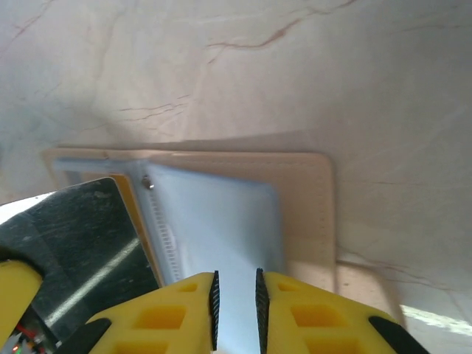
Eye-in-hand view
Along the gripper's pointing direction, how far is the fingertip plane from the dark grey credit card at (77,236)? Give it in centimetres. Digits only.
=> 3.3
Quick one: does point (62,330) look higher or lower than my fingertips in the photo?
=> lower
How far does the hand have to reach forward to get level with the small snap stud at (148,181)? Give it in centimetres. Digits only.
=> 4.9
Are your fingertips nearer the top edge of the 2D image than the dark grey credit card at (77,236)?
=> no
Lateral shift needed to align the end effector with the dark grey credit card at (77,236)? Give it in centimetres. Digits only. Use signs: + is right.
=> -6.9
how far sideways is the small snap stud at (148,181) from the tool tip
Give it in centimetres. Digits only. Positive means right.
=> -4.0
